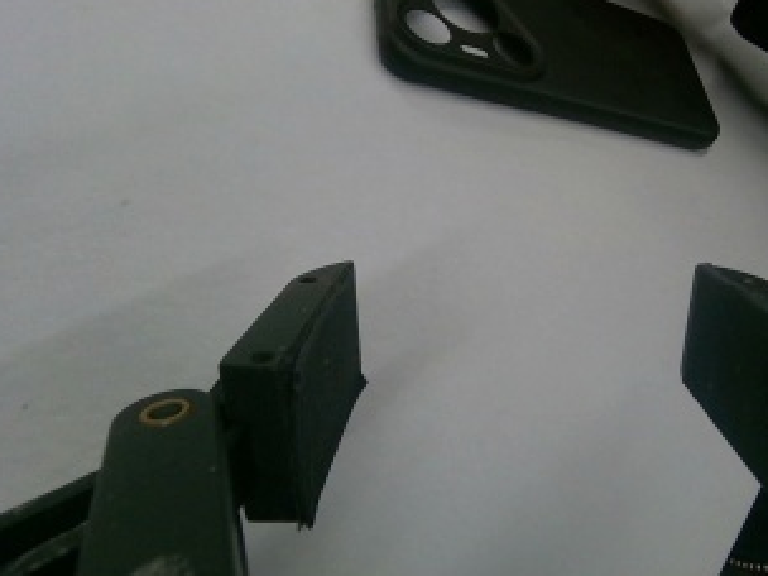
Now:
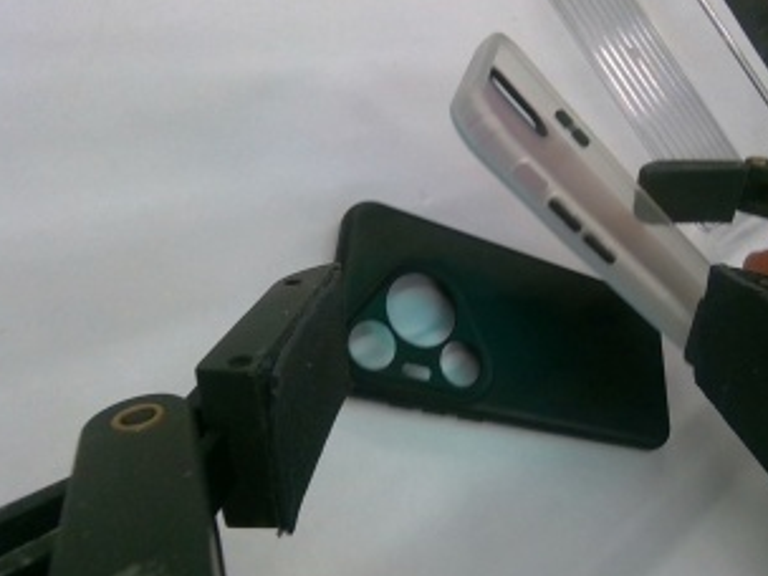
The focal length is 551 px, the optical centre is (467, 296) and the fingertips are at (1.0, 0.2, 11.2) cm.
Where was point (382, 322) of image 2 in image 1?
[430, 11]
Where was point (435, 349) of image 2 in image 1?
[486, 36]
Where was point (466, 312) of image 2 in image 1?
[504, 9]
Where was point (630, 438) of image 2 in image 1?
[686, 130]
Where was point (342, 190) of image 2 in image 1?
out of view
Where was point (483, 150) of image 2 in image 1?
out of view
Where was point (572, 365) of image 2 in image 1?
[613, 64]
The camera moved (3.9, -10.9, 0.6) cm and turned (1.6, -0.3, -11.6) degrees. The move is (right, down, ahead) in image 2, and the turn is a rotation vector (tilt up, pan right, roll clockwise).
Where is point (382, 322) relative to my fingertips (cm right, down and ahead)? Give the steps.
In image 1: (430, 11)
Lens distortion: small
Corrected for the turn = (430, 11) rotated by (-1.6, 0.3, 11.6) degrees = (489, 29)
Disparity in y = 29 - 322 = -293 px
Pixels from centre = 29 - 296 = -267 px
Depth = (focal length * move down - pixels from centre * move ahead) / disparity = (551 * (-10.9) - (-267) * 0.6) / (-293) = (-6005.9 - (-160.2)) / (-293) = -5845.7 / (-293) = 20.0 cm
Right of the camera = (x - centre x) * depth / focal length = (382 - 467) * 20.0 / 551 = -3.1 cm
Down from the camera = (y - centre y) * depth / focal length = (322 - 296) * 20.0 / 551 = 0.9 cm
Offset = (right, down, depth) - fingertips = (-3.1, 0.9, 20.0) - (1.0, 0.2, 11.2) = (-4.1, 0.7, 8.8) cm
Would closing now pinch that exact spot? no
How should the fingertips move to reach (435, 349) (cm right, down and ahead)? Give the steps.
In image 1: (486, 36)
Lens distortion: small
Corrected for the turn = (486, 36) rotated by (-1.6, 0.3, 11.6) degrees = (538, 64)
Disparity in y = 64 - 349 = -285 px
Pixels from centre = 64 - 296 = -232 px
Depth = (focal length * move down - pixels from centre * move ahead) / disparity = (551 * (-10.9) - (-232) * 0.6) / (-285) = (-6005.9 - (-139.2)) / (-285) = -5866.7 / (-285) = 20.6 cm
Right of the camera = (x - centre x) * depth / focal length = (435 - 467) * 20.6 / 551 = -1.2 cm
Down from the camera = (y - centre y) * depth / focal length = (349 - 296) * 20.6 / 551 = 2.0 cm
Offset = (right, down, depth) - fingertips = (-1.2, 2.0, 20.6) - (1.0, 0.2, 11.2) = (-2.2, 1.8, 9.4) cm
Would closing now pinch that exact spot? no
